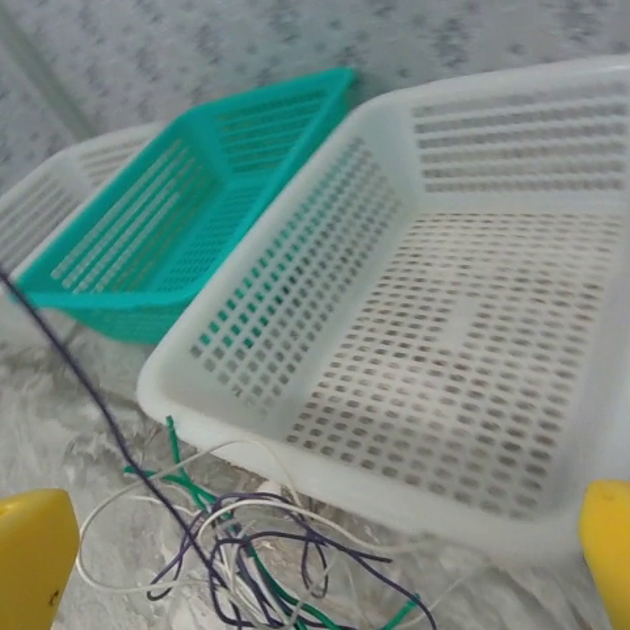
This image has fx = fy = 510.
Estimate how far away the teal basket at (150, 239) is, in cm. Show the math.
True span ≈ 35.7 cm
Opposite edges: (77, 321), (304, 76)
Span in pixels = √((304 − 77)² + (321 − 76)²) = 334 px
Depth = focal length × true span / span in pixels = 510 × 35.7 / 334 = 54.5 cm
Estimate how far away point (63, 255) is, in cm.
52.5
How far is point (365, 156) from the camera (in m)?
0.44
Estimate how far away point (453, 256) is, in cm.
42.2
